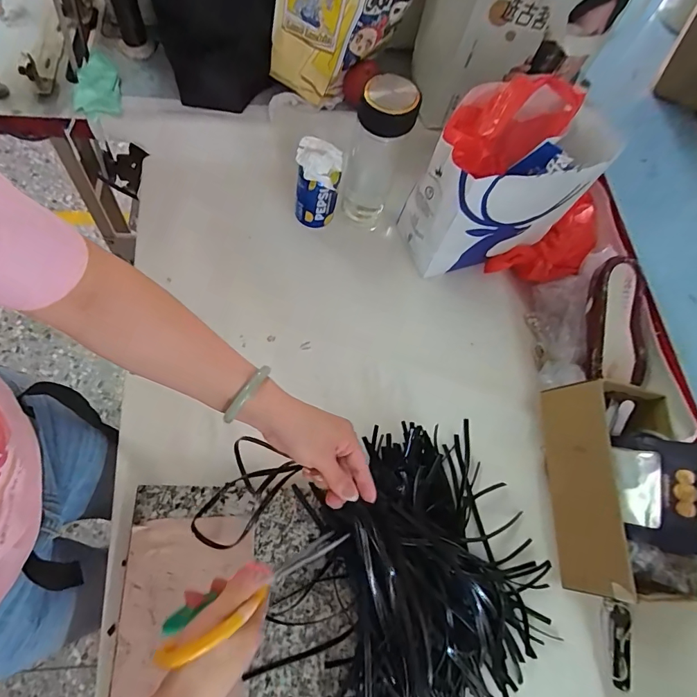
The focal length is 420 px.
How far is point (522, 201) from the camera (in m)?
0.565
